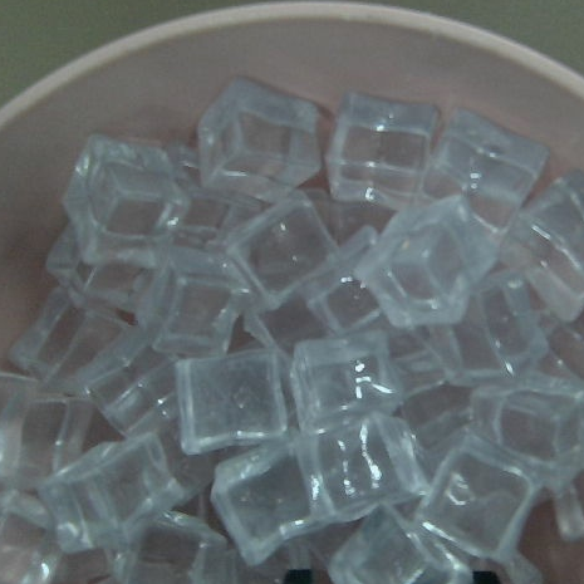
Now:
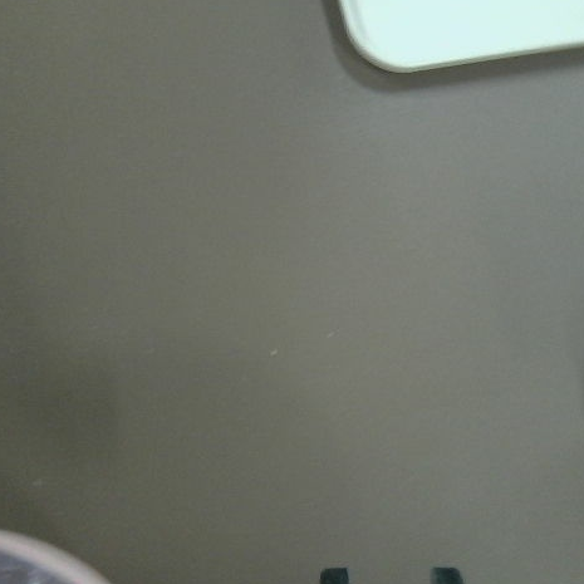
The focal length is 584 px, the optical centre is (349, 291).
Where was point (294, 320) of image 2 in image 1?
out of view
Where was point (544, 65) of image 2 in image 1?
out of view
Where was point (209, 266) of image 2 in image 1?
out of view
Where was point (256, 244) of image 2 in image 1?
out of view
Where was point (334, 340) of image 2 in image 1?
out of view
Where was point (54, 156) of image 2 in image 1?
out of view
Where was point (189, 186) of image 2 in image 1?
out of view
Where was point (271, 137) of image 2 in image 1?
out of view
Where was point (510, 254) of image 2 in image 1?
out of view
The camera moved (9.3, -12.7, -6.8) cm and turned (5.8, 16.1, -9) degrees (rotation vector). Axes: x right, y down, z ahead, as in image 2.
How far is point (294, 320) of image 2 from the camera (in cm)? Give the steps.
In image 1: out of view, so can't triangulate
Estimated depth ≈ 32.4 cm
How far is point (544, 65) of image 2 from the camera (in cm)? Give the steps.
In image 1: out of view, so can't triangulate
Estimated depth ≈ 39.6 cm
